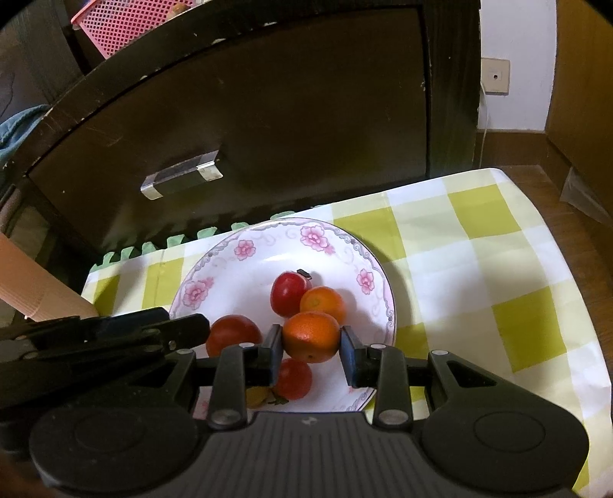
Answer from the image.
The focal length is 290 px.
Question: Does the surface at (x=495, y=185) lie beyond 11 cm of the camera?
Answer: yes

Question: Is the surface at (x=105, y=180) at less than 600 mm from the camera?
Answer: yes

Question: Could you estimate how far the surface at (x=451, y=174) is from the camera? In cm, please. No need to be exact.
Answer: 25 cm

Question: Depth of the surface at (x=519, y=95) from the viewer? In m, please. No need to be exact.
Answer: 0.47 m

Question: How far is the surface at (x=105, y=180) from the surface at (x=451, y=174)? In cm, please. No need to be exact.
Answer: 37 cm

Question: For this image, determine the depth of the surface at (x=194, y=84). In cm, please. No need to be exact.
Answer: 18 cm

